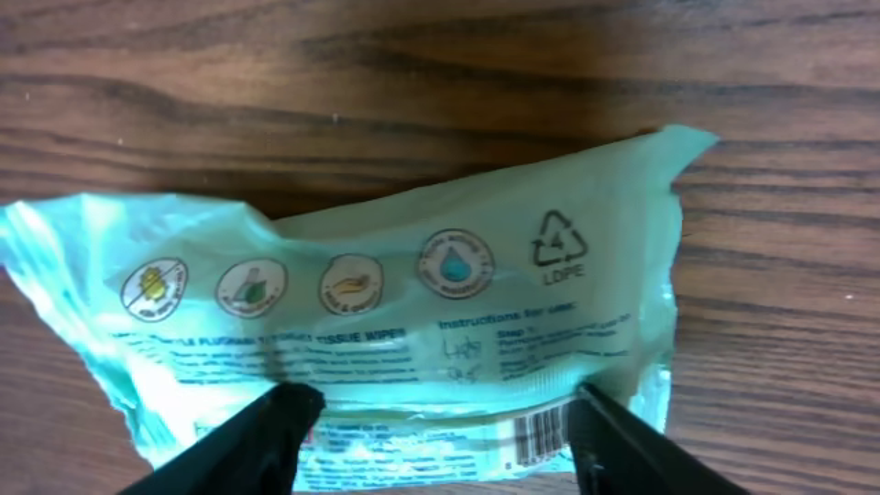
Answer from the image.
| range to the green packet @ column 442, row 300 (centimetres) | 8.3 |
| TCP aim correction toward the green packet (centimetres; count left and up as positive) | [-0.1, 2.7] |
